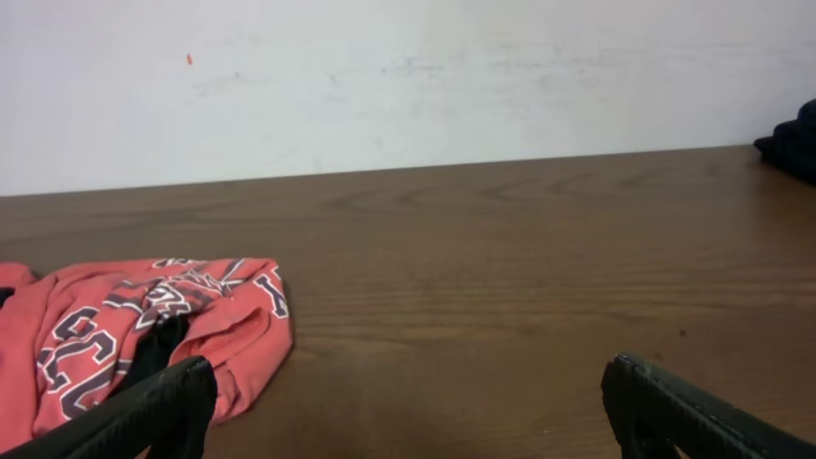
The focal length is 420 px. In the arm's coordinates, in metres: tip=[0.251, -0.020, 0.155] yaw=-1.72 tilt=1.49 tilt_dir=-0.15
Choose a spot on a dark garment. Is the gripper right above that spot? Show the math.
Dark garment: at (157, 344)
Going straight down, the gripper lands: below the image
Error right in the image ≈ -0.173 m
Error up in the image ≈ 0.137 m
Image right, in the arm's axes = (cos(yaw), sin(yaw)) = (cos(-1.72), sin(-1.72)) = (-0.149, -0.989)
Image up, in the arm's axes = (-sin(yaw), cos(yaw)) = (0.989, -0.149)
Move = error right × image right + error up × image up = -0.173 × (-0.149, -0.989) + 0.137 × (0.989, -0.149) = (0.161, 0.151) m
New position = tip + move = (0.251, -0.020) + (0.161, 0.151) = (0.412, 0.131) m
Length of the move = √(0.161² + 0.151²) = 0.221 m
Lined up (within 0.02 m)? 0.221 ≥ 0.02, so no
